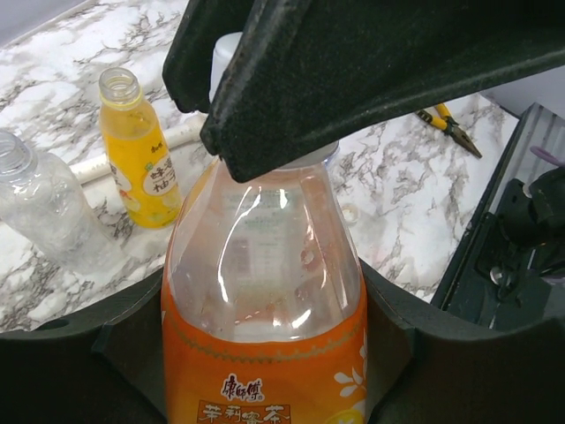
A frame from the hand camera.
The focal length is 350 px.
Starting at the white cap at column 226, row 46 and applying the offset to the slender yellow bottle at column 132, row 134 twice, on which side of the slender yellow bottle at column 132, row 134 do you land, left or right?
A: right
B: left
B

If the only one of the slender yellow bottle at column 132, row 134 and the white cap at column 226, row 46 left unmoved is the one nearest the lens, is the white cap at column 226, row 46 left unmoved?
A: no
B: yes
B

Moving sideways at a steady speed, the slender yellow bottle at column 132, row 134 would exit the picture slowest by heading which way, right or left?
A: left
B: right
B

